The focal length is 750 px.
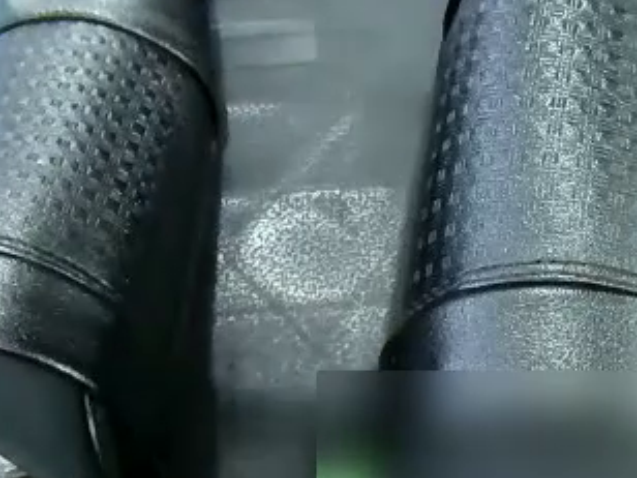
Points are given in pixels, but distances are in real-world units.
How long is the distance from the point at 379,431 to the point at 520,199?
44 millimetres

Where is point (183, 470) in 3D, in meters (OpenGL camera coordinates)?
(-0.039, -0.065, -0.206)

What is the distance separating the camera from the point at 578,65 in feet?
0.394

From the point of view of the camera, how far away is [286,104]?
221 mm

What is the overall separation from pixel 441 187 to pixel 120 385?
0.073 meters

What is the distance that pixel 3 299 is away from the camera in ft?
0.443

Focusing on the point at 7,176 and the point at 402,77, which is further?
the point at 402,77

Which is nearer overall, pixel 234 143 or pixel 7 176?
pixel 7 176

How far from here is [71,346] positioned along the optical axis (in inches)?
5.33

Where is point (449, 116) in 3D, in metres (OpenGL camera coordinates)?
(0.023, 0.022, -0.131)

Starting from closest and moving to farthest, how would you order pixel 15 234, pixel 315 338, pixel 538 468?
pixel 538 468
pixel 15 234
pixel 315 338

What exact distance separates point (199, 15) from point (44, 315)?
0.097 metres

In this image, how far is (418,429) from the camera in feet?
0.314

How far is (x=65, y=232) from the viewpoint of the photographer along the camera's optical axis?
0.491 feet

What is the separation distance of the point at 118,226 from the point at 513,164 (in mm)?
85

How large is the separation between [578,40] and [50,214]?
10.8 centimetres

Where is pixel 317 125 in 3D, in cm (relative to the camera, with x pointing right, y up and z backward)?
(0.0, 3.4, -22.0)

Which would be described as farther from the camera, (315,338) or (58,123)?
(315,338)

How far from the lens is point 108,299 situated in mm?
149

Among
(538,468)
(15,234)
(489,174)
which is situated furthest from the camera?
(15,234)

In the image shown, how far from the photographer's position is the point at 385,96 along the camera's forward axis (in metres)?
0.221

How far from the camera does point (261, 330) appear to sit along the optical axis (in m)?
0.212

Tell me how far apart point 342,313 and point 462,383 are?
0.115 metres
